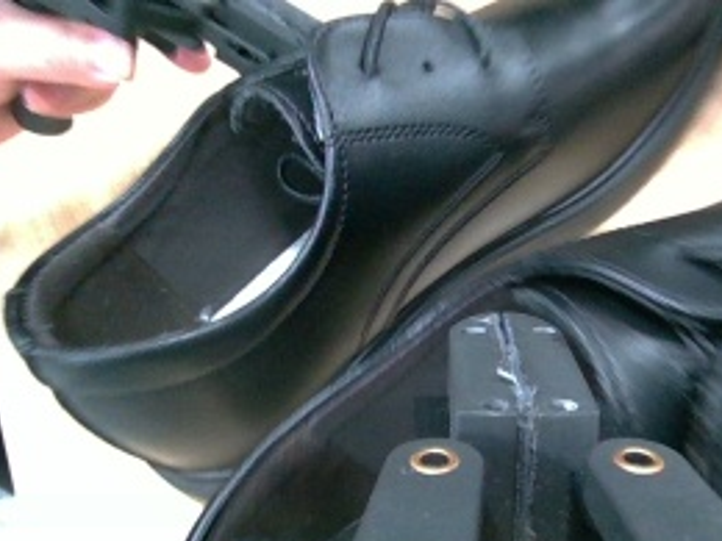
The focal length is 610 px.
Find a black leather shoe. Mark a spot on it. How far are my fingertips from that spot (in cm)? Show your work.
Where the fingertips would meet: pixel (499, 367), depth ≈ 11.2 cm
Black leather shoe: pixel (426, 151), depth ≈ 15.8 cm
Ahead = object depth − fingertip depth = 15.8 − 11.2 = 4.6 cm
Right of the fingertips ≈ -1.5 cm
Down from the fingertips ≈ -5.4 cm
Total distance = √(ahead² + right² + down²) = √(4.6² + (-1.5)² + (-5.4)²) = 7.3 cm
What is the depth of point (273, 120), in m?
0.178
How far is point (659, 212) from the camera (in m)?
0.223
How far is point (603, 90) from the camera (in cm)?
19.5
